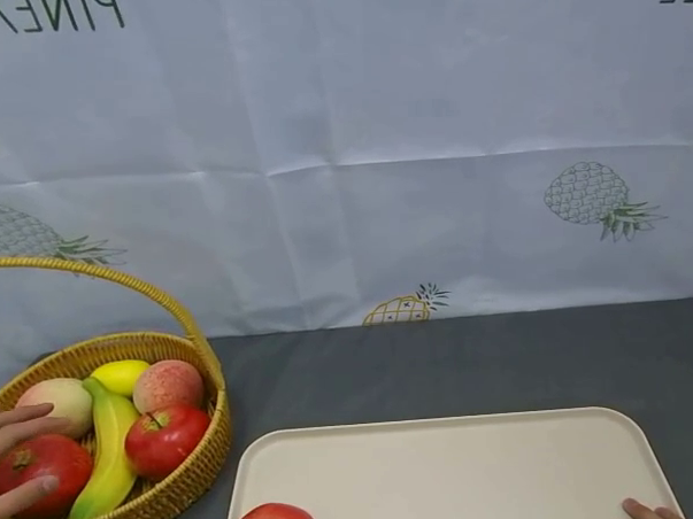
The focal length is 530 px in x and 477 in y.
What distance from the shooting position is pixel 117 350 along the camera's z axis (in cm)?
66.1

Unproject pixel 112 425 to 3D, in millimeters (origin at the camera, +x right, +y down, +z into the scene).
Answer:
(-245, 196, 573)

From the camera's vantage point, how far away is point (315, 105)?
0.509m

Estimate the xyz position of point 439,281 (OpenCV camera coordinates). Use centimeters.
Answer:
(12.2, 3.2, 68.5)

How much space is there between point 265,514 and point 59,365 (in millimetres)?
335

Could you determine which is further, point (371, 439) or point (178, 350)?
point (178, 350)

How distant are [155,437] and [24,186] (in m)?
0.302

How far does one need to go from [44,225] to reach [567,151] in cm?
55.6

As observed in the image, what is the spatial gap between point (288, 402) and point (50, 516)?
0.819 feet

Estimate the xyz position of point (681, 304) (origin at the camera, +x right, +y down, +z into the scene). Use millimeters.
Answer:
(482, 70, 708)

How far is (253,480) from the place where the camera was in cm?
53.3

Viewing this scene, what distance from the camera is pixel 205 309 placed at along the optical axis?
69.1 centimetres

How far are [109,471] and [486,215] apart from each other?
0.495 meters

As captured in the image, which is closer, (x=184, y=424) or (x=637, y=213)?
(x=184, y=424)

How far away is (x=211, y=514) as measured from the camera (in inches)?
20.41

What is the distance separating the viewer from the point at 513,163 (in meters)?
0.561

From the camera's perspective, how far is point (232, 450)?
0.575 metres

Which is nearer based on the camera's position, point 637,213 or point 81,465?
point 81,465

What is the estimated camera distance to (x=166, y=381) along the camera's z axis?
58.3cm

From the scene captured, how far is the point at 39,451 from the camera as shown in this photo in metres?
0.513

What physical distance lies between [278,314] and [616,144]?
46.3 cm
